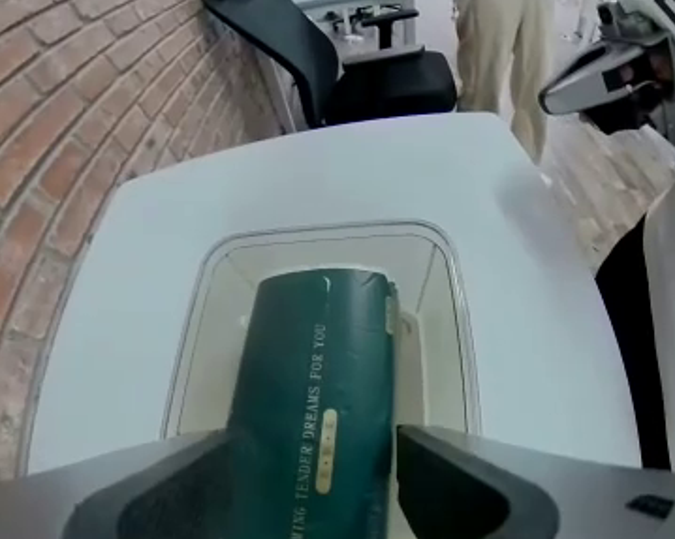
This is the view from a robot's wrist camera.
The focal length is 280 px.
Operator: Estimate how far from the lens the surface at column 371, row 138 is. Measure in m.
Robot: 0.343 m
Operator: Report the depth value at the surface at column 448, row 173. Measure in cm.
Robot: 29.2 cm
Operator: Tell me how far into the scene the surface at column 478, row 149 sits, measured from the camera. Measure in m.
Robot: 0.307 m
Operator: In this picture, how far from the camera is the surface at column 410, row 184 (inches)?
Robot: 11.4 in
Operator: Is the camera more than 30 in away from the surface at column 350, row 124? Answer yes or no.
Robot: no
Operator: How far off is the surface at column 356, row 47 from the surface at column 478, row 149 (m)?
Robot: 2.964 m
